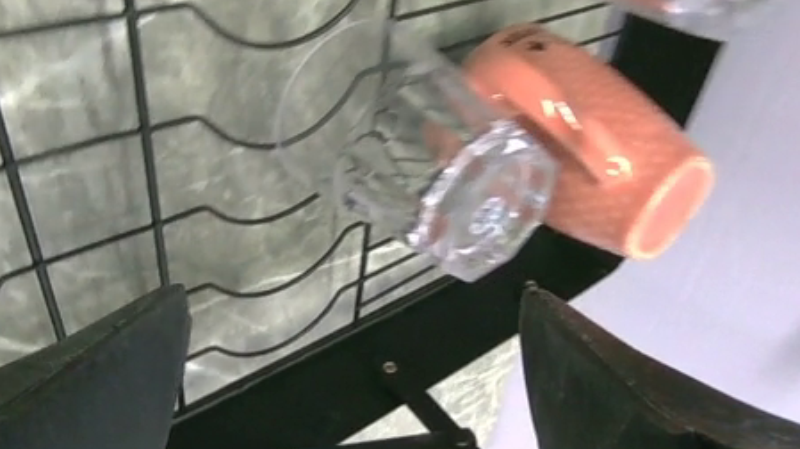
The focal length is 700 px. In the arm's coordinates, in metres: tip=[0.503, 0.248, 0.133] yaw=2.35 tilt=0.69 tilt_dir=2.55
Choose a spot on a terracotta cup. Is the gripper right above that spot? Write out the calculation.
Terracotta cup: pixel (597, 145)
Going straight down, the gripper lands at: (129, 79)
Error right in the picture ≈ 0.118 m
Error up in the picture ≈ -0.026 m
Picture right, in the arm's axes = (cos(yaw), sin(yaw)) = (cos(2.35), sin(2.35)) = (-0.703, 0.711)
Picture up, in the arm's axes = (-sin(yaw), cos(yaw)) = (-0.711, -0.703)
Move = error right × picture right + error up × picture up = 0.118 × (-0.703, 0.711) + (-0.026) × (-0.711, -0.703) = (-0.064, 0.102) m
Target = tip + move = (0.503, 0.248) + (-0.064, 0.102) = (0.439, 0.350) m
Distance to move = √((-0.064)² + 0.102²) = 0.120 m
Lined up (within 0.02 m)? 0.120 ≥ 0.02, so no
